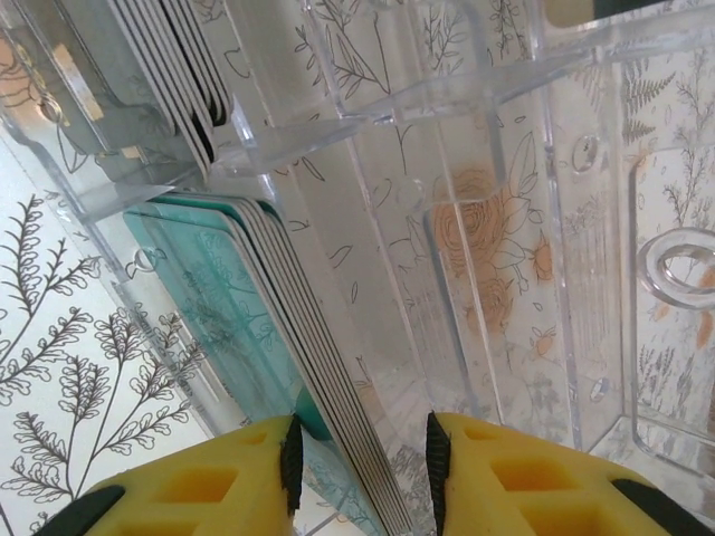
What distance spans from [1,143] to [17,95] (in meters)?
0.010

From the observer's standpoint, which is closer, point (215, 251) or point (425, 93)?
point (215, 251)

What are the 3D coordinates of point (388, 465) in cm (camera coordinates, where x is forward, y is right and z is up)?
(9.1, 0.6, -4.1)

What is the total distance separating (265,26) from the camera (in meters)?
0.108

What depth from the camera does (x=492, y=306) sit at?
185 mm

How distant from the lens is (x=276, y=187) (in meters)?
0.120

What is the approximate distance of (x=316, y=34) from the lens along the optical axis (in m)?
0.115

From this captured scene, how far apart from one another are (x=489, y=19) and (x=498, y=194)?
0.061 metres

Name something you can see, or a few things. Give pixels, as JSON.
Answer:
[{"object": "clear plastic compartment box", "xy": [536, 223]}]

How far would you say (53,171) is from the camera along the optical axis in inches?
3.63

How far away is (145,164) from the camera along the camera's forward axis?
0.100 metres

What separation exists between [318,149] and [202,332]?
0.193ft

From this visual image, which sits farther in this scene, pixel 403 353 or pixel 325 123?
pixel 403 353

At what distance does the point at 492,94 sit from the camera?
0.507 ft

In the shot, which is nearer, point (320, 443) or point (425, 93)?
point (320, 443)

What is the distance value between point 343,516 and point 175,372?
94mm

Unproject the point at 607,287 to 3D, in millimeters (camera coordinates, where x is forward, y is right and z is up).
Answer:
(236, 134, -11)

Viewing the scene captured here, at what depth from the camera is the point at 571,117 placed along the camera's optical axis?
18.2 cm
